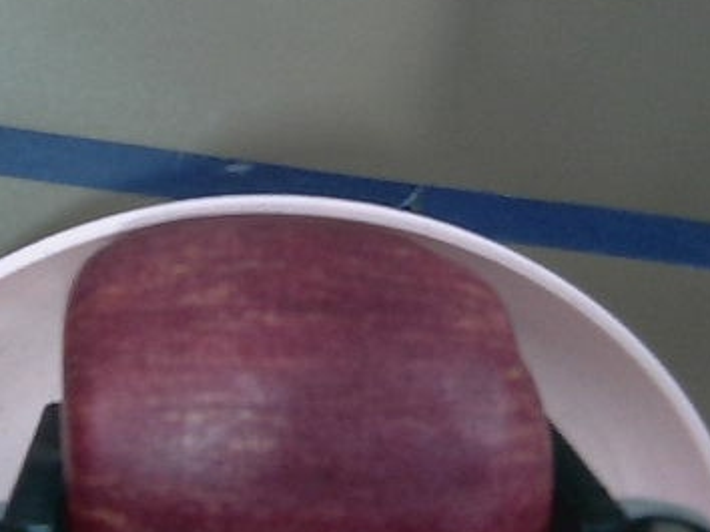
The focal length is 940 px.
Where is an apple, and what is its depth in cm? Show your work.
Position in the image: (309, 438)
Edges: (65, 461), (550, 461)
Span in the image = 550 − 65 = 485 px
Real span ≈ 6.5 cm
Depth = focal length × real span / span in the image = 940 × 6.5 / 485 = 12.6 cm
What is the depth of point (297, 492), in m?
0.12
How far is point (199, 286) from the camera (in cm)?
13.6
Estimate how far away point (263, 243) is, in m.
0.14
